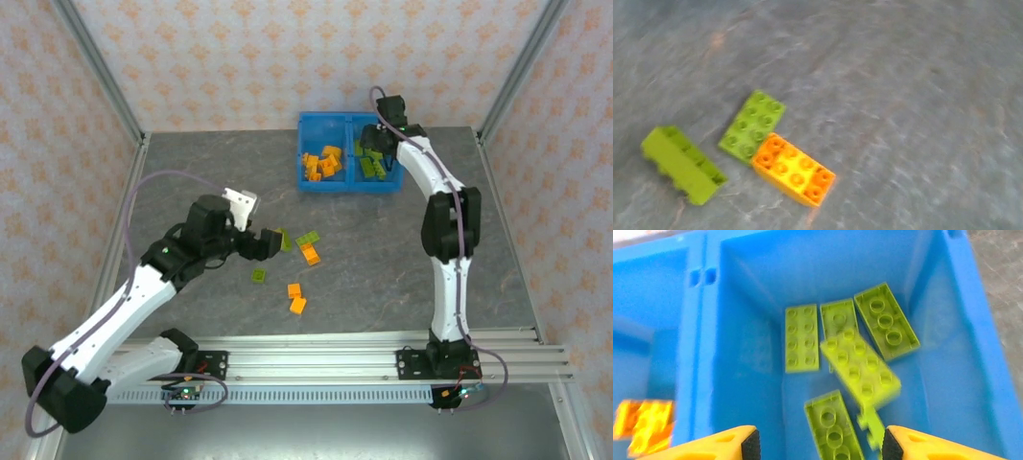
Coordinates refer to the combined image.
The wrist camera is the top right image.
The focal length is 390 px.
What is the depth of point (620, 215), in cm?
28.4
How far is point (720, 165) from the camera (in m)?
0.319
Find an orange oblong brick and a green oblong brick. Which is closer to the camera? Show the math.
Orange oblong brick: at (794, 169), depth ≈ 31.3 cm
Green oblong brick: at (683, 164), depth ≈ 28.1 cm
Depths: 28.1 < 31.3
Answer: green oblong brick
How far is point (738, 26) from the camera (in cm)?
38.3
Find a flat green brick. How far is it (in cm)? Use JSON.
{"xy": [752, 126], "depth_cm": 33.1}
